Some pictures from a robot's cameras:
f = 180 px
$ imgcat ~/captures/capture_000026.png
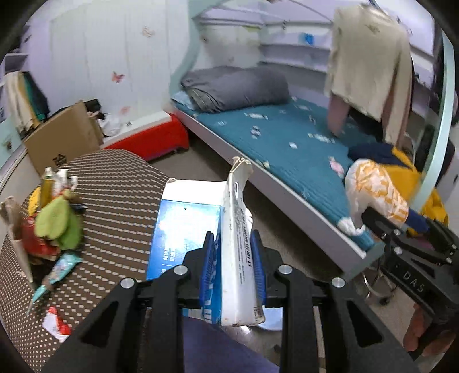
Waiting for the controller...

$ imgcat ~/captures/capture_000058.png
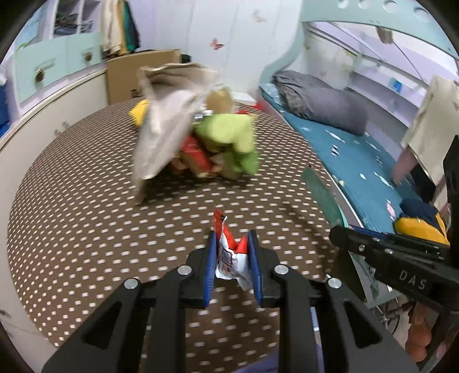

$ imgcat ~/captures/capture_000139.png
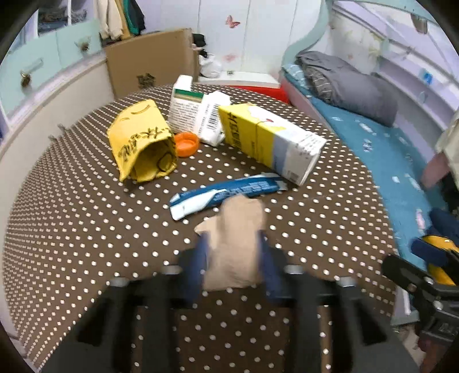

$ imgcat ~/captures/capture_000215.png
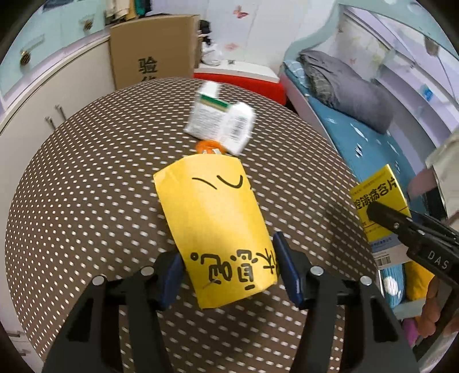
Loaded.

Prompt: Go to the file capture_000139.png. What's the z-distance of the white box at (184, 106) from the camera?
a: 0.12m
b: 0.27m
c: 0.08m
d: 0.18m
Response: d: 0.18m

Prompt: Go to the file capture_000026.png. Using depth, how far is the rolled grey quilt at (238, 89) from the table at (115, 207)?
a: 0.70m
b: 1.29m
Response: b: 1.29m

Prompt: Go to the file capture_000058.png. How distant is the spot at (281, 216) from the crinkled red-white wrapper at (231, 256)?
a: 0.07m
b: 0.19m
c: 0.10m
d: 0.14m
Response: c: 0.10m

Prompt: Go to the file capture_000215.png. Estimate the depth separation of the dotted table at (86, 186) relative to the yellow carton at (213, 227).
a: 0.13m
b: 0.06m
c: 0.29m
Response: b: 0.06m

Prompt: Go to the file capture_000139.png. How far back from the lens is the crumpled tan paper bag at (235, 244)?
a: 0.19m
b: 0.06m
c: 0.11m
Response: c: 0.11m

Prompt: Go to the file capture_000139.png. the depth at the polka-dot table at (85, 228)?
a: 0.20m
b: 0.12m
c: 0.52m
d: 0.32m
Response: b: 0.12m

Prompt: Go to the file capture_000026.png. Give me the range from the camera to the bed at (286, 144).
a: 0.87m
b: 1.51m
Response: a: 0.87m

